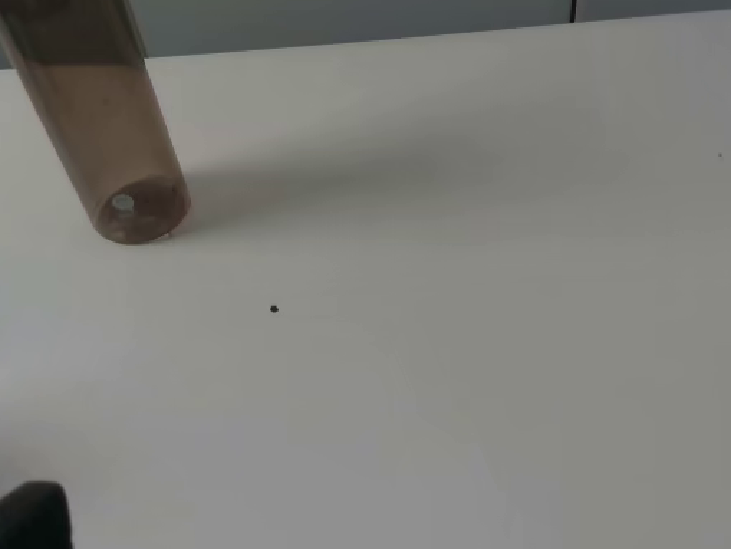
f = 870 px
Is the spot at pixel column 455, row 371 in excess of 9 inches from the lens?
yep

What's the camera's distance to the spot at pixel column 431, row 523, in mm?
401

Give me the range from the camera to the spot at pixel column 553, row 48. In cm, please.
68.1

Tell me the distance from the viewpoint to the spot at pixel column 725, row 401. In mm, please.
434

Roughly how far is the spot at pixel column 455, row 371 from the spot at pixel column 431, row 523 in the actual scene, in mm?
89

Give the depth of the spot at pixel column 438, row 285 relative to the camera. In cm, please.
50.7

